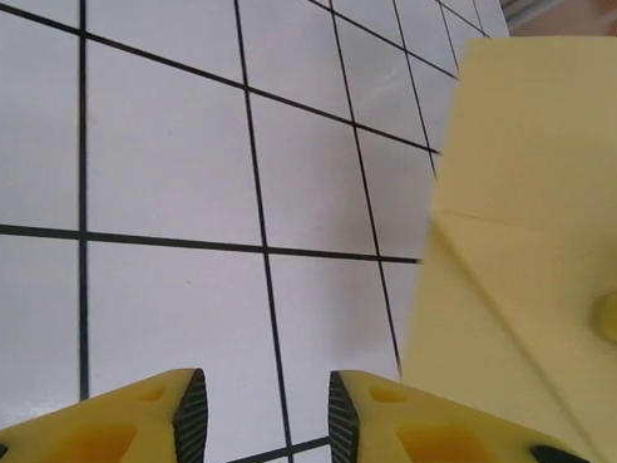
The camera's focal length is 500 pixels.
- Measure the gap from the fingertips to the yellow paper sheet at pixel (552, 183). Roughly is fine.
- Approximately 7 inches
